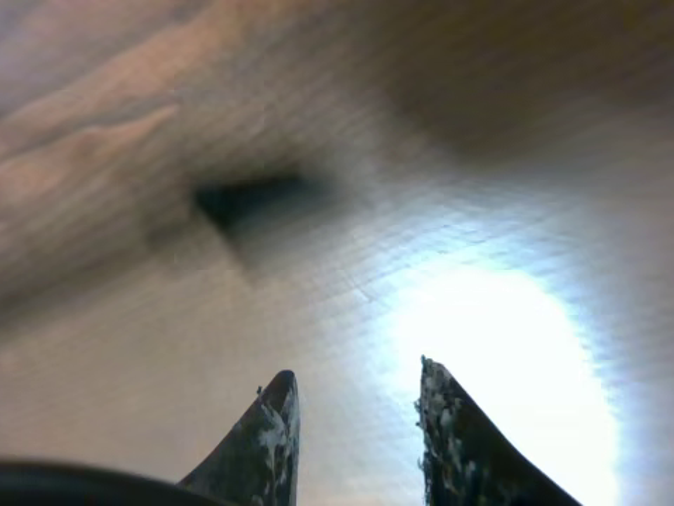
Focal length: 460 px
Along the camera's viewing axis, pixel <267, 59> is 13.3 cm out.
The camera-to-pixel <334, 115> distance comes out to 13.3 cm.
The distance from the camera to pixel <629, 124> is 11.1 cm.
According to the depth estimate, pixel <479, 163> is 12.5 cm from the camera.
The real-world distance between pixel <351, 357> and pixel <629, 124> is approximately 11.0 cm.
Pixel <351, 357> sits 16.2 cm from the camera.
